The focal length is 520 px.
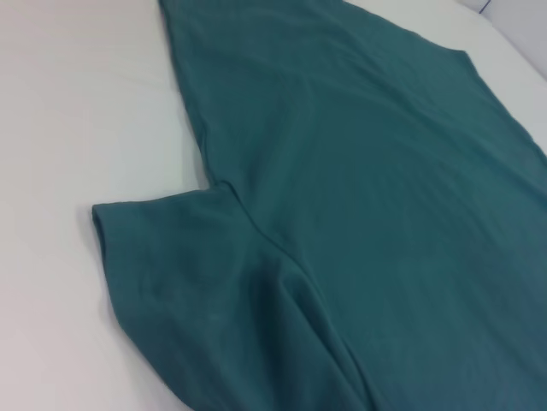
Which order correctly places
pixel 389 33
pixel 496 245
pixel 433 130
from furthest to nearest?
1. pixel 389 33
2. pixel 433 130
3. pixel 496 245

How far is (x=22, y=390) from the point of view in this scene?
19.7 centimetres

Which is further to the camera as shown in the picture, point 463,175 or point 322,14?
point 322,14

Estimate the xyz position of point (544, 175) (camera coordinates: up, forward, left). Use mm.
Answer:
(39, 627, -329)

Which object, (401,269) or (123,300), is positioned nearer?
(123,300)

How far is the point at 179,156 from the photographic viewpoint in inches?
12.98

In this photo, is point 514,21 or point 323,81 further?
point 514,21

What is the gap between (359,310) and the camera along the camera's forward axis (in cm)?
30.6

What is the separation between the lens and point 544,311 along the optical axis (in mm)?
411

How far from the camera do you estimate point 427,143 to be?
52.8cm

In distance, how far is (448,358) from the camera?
31.7 cm

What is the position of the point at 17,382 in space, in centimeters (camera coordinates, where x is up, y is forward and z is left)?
(-6.6, 19.8, 9.4)

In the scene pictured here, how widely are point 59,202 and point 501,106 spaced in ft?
2.178

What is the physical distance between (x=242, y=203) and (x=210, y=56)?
0.166 meters

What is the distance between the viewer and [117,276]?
0.814ft

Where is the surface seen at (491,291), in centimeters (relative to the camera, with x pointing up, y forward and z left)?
(-6.2, 39.3, -16.7)

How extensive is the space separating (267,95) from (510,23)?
919 mm

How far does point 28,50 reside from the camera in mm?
329

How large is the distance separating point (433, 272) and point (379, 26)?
0.456 m

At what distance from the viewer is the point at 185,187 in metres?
0.314

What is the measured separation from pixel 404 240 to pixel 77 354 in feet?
0.813

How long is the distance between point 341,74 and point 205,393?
39.6 centimetres

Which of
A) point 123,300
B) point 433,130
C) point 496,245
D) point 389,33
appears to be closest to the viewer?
point 123,300
